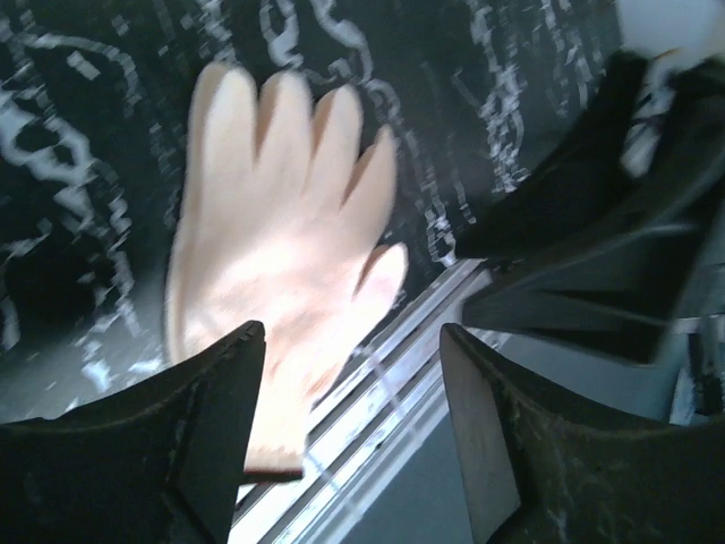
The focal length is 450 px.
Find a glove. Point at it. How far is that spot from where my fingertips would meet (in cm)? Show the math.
Where the fingertips would meet: at (351, 331), depth ≈ 14.9 cm
Glove: at (286, 215), depth ≈ 22.6 cm
Forward = object depth − fingertip depth = 22.6 − 14.9 = 7.7 cm
Right of the fingertips ≈ -3.4 cm
Down from the fingertips ≈ -4.9 cm
Distance = √(forward² + right² + down²) = √(7.7² + (-3.4)² + (-4.9)²) = 9.7 cm
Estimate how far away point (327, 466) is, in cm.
27.7
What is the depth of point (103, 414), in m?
0.071
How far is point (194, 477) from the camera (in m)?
0.087
